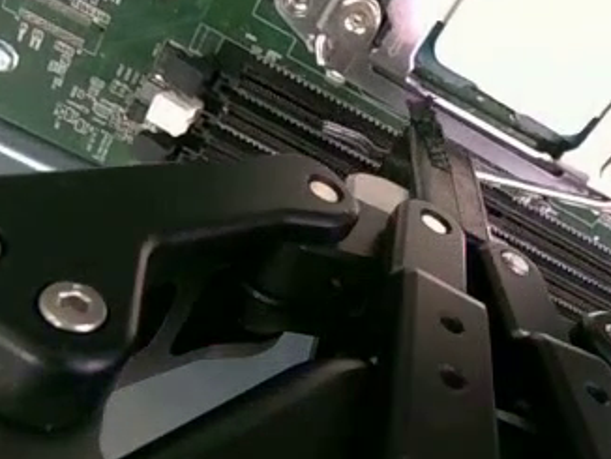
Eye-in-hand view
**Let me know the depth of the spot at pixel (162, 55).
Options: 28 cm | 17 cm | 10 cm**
17 cm

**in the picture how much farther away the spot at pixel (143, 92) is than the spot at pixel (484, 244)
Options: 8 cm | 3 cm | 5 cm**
5 cm

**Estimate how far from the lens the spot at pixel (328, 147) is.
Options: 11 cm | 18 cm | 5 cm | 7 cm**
18 cm

